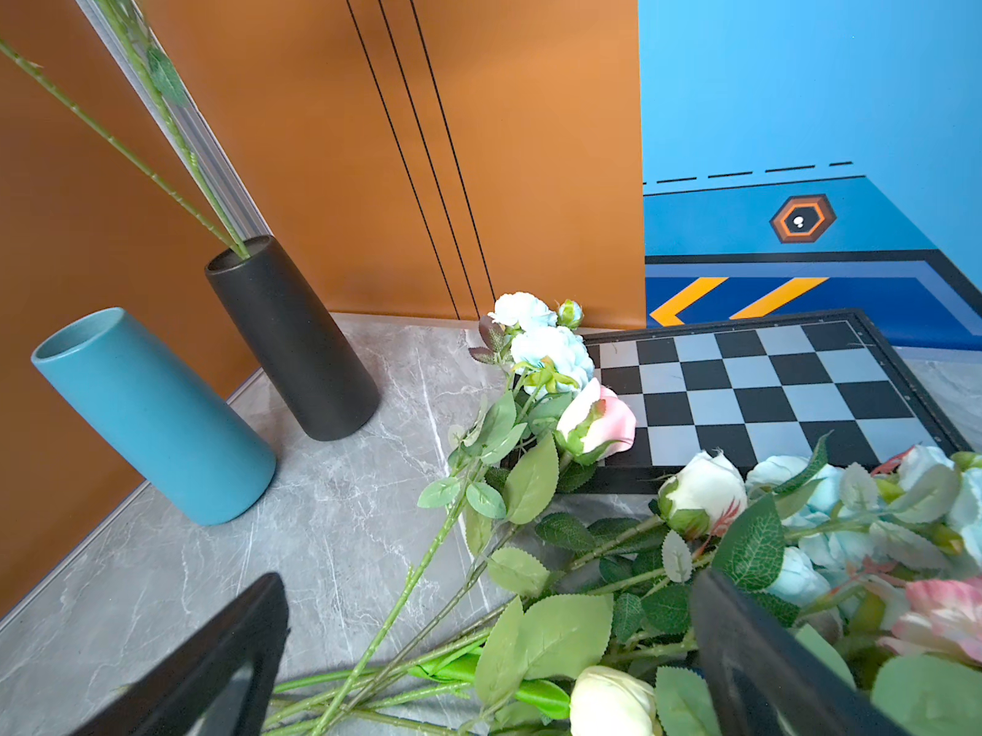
3D dist the teal vase seen at (135, 392) to the black vase seen at (323, 381) (centimetres): 15.3
